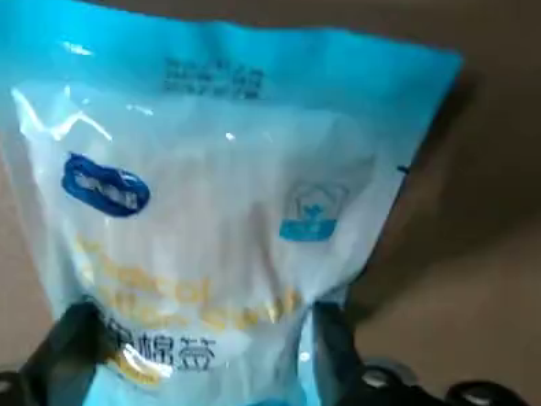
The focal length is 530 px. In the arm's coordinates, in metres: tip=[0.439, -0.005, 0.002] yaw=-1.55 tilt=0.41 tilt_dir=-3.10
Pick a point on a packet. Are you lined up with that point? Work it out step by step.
Packet: pixel (206, 172)
Going straight down, the gripper lands at: (208, 319)
Error right in the image ≈ 0.003 m
Error up in the image ≈ 0.064 m
Image right, in the arm's axes = (cos(yaw), sin(yaw)) = (cos(-1.55), sin(-1.55)) = (0.021, -1.000)
Image up, in the arm's axes = (-sin(yaw), cos(yaw)) = (1.000, 0.021)
Move = error right * image right + error up * image up = 0.003 * (0.021, -1.000) + 0.064 * (1.000, 0.021) = (0.064, -0.002) m
New position = tip + move = (0.439, -0.005) + (0.064, -0.002) = (0.503, -0.007) m
Distance to move = sqrt(0.064^2 + (-0.002)^2) = 0.064 m
Lined up (within 0.02 m)? 0.064 >= 0.02, so no
